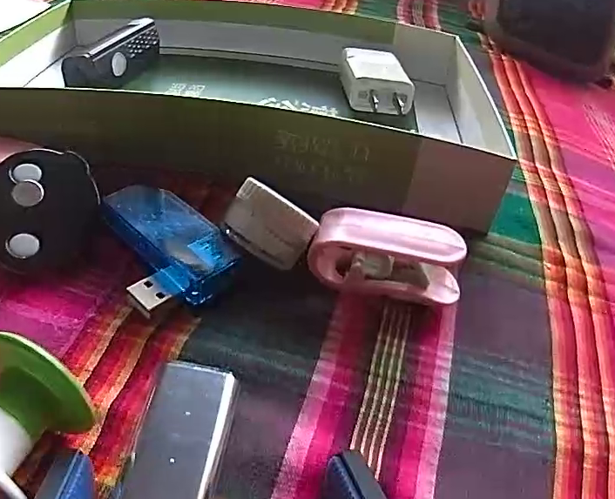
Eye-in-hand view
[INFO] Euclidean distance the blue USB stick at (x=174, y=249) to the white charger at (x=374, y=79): 6.0 in.
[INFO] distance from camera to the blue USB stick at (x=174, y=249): 6.3 in.
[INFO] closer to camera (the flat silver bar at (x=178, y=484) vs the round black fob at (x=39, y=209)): The flat silver bar.
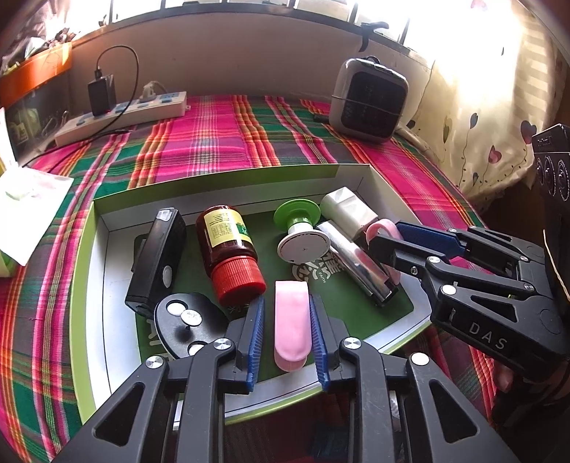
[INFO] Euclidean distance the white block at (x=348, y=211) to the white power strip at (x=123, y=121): 14.0 in.
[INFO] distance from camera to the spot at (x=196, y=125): 11.0 in.
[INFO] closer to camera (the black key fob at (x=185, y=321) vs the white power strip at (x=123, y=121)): The black key fob.
